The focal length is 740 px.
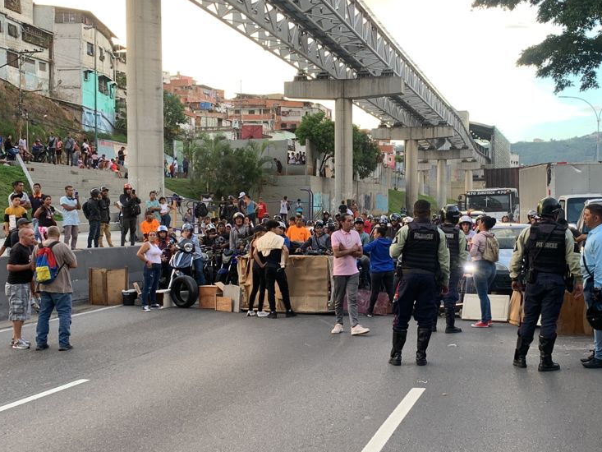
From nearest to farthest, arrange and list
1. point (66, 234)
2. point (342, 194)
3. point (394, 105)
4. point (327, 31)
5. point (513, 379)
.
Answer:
point (513, 379)
point (66, 234)
point (327, 31)
point (342, 194)
point (394, 105)

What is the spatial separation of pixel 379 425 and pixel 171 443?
1648 millimetres

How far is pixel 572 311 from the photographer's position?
1085 centimetres

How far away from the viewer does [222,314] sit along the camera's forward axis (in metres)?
13.8

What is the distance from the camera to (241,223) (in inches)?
663

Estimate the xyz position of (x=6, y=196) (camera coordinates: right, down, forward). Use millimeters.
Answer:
(-11704, -1182, 30089)

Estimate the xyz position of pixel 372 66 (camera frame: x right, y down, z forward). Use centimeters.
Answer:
(432, -962, 4477)

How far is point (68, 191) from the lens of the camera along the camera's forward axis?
1904cm

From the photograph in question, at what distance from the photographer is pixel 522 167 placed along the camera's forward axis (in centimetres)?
2804

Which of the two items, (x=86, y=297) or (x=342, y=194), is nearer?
(x=86, y=297)

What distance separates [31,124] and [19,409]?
48.1m

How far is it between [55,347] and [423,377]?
17.2 ft

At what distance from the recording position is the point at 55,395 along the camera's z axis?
7.24 m

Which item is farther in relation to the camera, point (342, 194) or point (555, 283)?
point (342, 194)

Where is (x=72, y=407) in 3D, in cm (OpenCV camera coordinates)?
(-205, 163, 676)

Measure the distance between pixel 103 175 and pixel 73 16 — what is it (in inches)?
1645

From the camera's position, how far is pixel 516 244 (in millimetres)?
8394

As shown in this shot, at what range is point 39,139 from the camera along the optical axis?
49507mm

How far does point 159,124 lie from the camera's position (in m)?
24.9

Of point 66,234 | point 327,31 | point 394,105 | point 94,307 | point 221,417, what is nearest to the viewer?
point 221,417

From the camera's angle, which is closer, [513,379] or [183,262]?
[513,379]

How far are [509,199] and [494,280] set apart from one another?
1809 cm

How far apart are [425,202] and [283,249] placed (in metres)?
5.12
